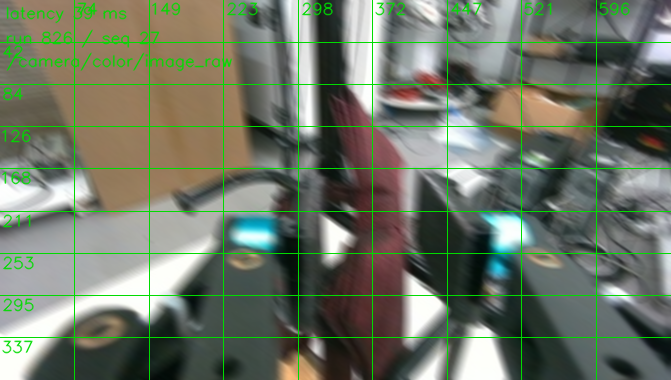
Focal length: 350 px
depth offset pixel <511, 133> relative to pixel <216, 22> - 0.70 meters
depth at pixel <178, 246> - 1.42 meters
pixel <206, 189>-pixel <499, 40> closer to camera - pixel <206, 189>
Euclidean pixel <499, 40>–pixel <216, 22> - 2.28 meters
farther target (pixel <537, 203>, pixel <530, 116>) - pixel <530, 116>
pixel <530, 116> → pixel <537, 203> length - 1.05 meters
